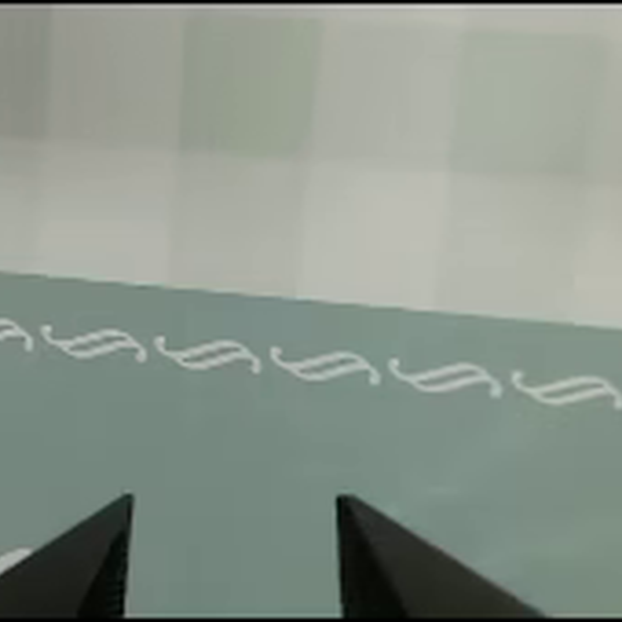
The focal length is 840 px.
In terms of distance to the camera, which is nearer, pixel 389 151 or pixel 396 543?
pixel 396 543

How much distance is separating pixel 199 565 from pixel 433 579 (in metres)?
0.139

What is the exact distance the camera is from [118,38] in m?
0.259

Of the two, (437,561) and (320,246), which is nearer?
(437,561)

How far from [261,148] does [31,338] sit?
96 mm

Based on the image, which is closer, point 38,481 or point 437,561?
point 437,561

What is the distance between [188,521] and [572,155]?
16.3 centimetres

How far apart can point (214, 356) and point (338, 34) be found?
0.105 metres

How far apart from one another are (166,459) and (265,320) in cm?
5.5

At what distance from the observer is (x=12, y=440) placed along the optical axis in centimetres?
26.6

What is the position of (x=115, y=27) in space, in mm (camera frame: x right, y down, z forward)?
(-60, -87, 259)

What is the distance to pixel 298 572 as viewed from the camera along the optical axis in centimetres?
26.7

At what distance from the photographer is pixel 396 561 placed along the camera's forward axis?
0.509ft

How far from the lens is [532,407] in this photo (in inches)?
10.40

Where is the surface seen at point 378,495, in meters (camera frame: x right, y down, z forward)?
(0.021, 0.058, 0.266)

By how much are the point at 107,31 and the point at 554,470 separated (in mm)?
193

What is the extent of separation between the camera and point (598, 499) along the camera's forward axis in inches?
10.44

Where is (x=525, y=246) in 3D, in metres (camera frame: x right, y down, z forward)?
(0.064, -0.019, 0.262)

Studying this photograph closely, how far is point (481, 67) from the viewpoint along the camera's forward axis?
25.9 centimetres

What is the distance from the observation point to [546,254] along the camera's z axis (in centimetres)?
26.2

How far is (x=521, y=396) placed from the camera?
26.4 centimetres
